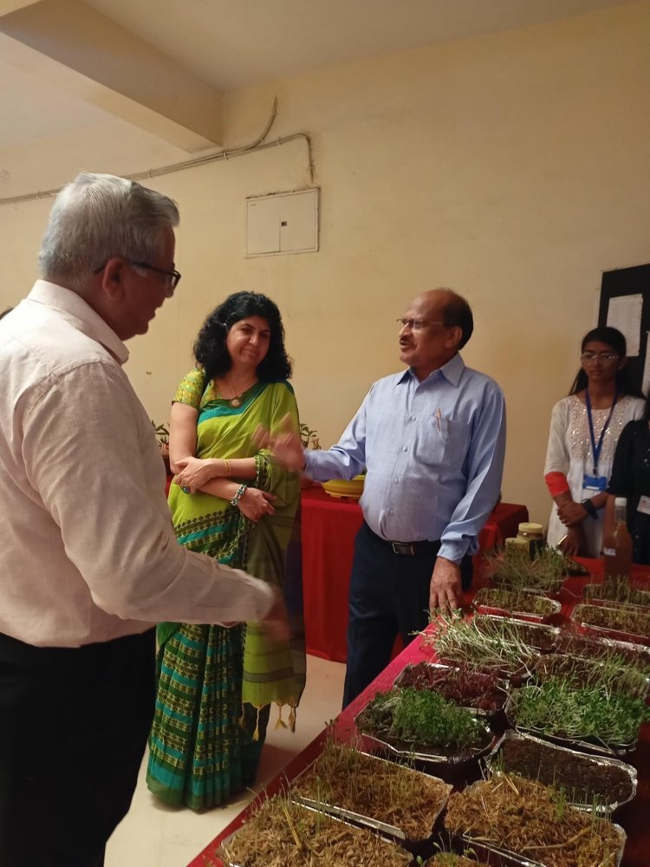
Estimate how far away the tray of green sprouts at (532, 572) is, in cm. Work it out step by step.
Opposite edges: (486, 562), (568, 572)
Real span ≈ 27.1 cm
Apparent span = √((568 - 486)² + (572 - 562)²) = 83 px
Focal length ≈ 620 px
Distance = focal length · real span / apparent span = 620 · 27.1 / 83 = 202.4 cm
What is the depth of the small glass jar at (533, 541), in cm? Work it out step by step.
Opposite edges: (531, 522), (531, 558)
Real span ≈ 14.5 cm
Apparent span = 558 - 522 = 36 px
Distance = focal length · real span / apparent span = 620 · 14.5 / 36 = 249.7 cm
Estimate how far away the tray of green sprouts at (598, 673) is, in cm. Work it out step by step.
Opposite edges: (534, 667), (649, 682)
Real span ≈ 25.2 cm
Apparent span = √((649 - 534)² + (682 - 667)²) = 116 px
Distance = focal length · real span / apparent span = 620 · 25.2 / 116 = 134.7 cm
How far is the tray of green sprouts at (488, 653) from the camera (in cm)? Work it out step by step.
Opposite edges: (429, 626), (538, 659)
Real span ≈ 27.3 cm
Apparent span = √((538 - 429)² + (659 - 626)²) = 114 px
Distance = focal length · real span / apparent span = 620 · 27.3 / 114 = 148.5 cm
